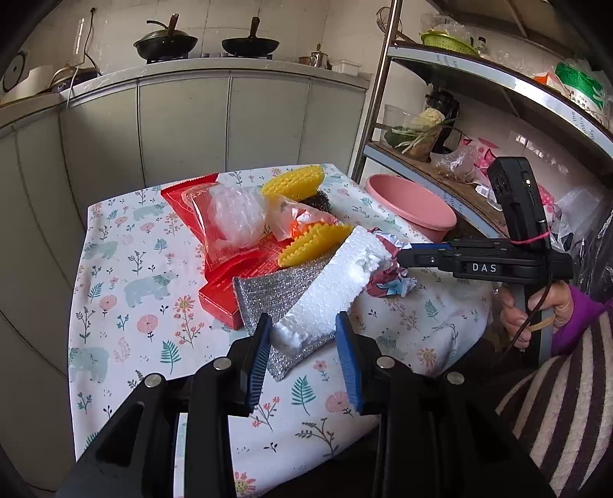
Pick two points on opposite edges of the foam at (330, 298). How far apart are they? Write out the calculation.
Actual size ≈ 2.5 cm
Endpoints: (312, 283), (345, 311)
Size in the image = sqrt((345 - 312)^2 + (311 - 283)^2) = 43 px
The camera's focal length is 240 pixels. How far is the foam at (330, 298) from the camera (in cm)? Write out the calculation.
Distance from the camera = focal length * actual size / size in the image = 240 * 2.5 / 43 = 14.0 cm
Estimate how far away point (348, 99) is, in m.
1.061
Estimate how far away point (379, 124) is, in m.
0.697
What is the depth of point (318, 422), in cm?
13.9
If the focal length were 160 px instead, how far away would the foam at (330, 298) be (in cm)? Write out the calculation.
Distance from the camera = focal length * actual size / size in the image = 160 * 2.5 / 43 = 9.3 cm
